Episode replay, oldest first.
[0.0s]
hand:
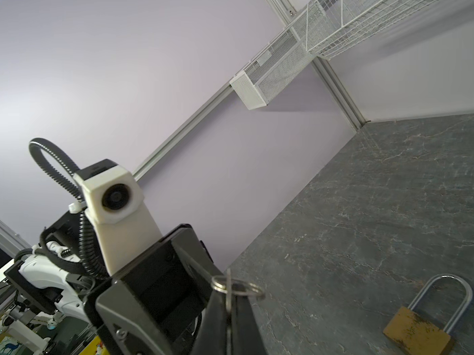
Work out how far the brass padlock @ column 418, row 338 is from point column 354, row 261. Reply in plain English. The actual distance between the brass padlock @ column 418, row 338 and point column 354, row 261 is close to 5.9 inches.
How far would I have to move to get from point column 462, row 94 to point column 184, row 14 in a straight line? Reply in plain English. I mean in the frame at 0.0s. The distance from point column 462, row 94 to point column 184, row 14 is 28.3 inches.
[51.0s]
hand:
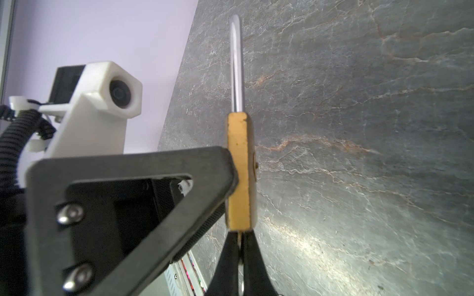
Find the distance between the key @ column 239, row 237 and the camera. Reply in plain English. Looking through the camera, the key @ column 239, row 237 is about 3.0 inches away.
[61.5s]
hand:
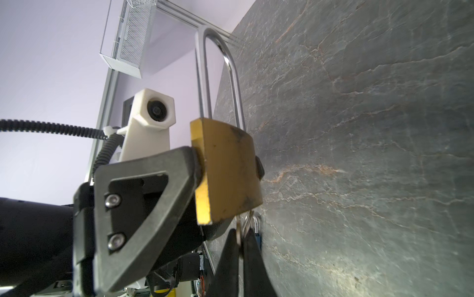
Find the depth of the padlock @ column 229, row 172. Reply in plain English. The padlock @ column 229, row 172 is at a depth of 3.4 inches.
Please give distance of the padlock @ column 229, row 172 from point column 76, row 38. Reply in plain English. Between the padlock @ column 229, row 172 and point column 76, row 38, the distance is 31.8 inches.
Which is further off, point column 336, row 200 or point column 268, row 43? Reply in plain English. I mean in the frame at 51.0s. Between point column 336, row 200 and point column 268, row 43, the greater distance from the camera belongs to point column 268, row 43.
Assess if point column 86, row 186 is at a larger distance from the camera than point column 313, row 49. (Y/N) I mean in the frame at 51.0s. N
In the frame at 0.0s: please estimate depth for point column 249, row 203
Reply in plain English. The distance between the lens and point column 249, row 203 is 29.9 inches.
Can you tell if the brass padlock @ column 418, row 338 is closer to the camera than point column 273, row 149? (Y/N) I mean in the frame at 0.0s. Y
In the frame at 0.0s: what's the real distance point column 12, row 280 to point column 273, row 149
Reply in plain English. The estimated distance from point column 273, row 149 to point column 12, row 280 is 26.7 inches.
